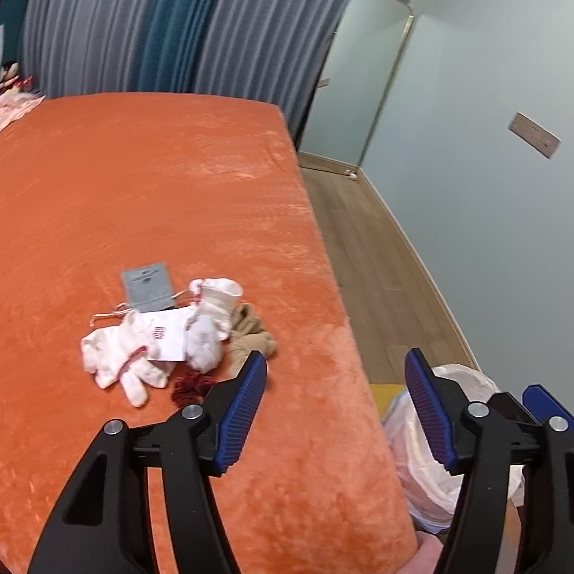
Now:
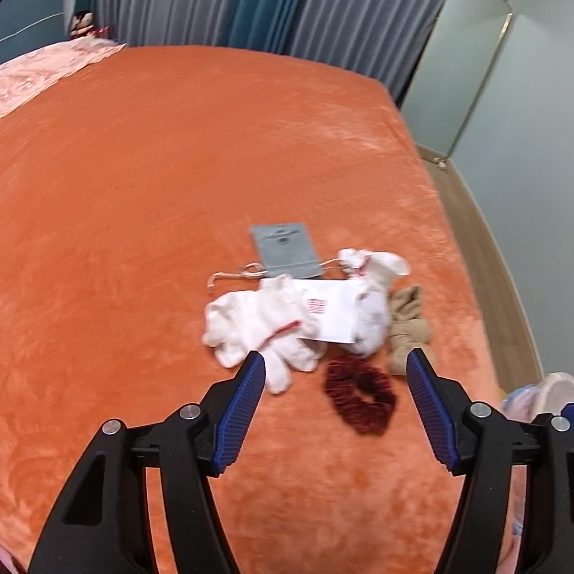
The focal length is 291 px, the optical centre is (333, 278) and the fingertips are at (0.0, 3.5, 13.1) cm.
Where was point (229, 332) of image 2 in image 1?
[99, 360]
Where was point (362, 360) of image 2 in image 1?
[203, 374]
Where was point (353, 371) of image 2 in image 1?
[193, 384]
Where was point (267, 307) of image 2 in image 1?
[124, 338]
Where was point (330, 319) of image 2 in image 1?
[167, 342]
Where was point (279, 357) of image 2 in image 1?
[137, 377]
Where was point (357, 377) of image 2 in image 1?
[197, 389]
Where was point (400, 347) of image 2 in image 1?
[236, 361]
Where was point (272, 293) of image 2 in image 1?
[126, 326]
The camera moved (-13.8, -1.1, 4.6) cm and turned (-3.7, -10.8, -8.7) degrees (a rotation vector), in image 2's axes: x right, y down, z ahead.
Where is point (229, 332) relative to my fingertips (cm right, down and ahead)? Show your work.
Match in image 1: (99, 360)
Lens distortion: too large to triangulate
Depth ~ 26.2 cm
Right of the camera ~ -9.9 cm
Down from the camera ~ 5.2 cm
From the fingertips = (right, down, depth) - fingertips = (-9.9, 5.2, 26.2) - (0.0, 3.5, 13.1) = (-9.9, 1.7, 13.1) cm
Between the fingers? no
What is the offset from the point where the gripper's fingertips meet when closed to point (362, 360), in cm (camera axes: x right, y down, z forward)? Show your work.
Match in image 1: (203, 374)
Lens distortion: too large to triangulate
Depth ~ 29.9 cm
Right of the camera ~ 3.1 cm
Down from the camera ~ 8.6 cm
From the fingertips = (right, down, depth) - fingertips = (3.1, 8.6, 29.9) - (0.0, 3.5, 13.1) = (3.1, 5.1, 16.8) cm
Between the fingers? no
